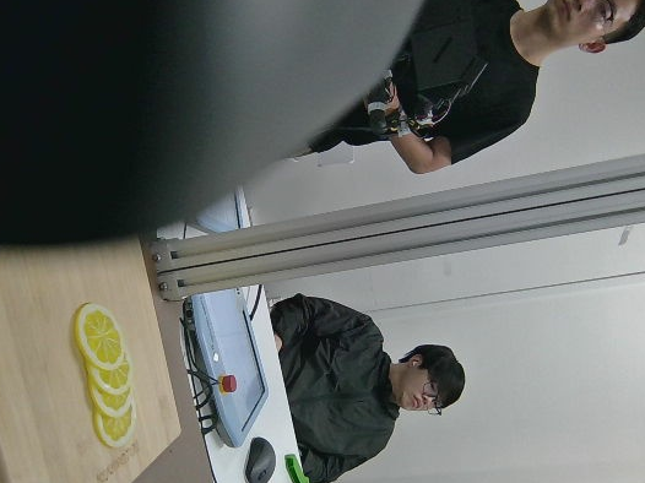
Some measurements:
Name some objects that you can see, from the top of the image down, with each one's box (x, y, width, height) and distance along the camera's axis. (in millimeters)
1. yellow lemon slice: [75, 303, 49, 68], 475 mm
2. yellow lemon slice: [87, 352, 44, 44], 480 mm
3. yellow lemon slice: [90, 381, 44, 37], 477 mm
4. yellow lemon slice: [93, 398, 43, 49], 480 mm

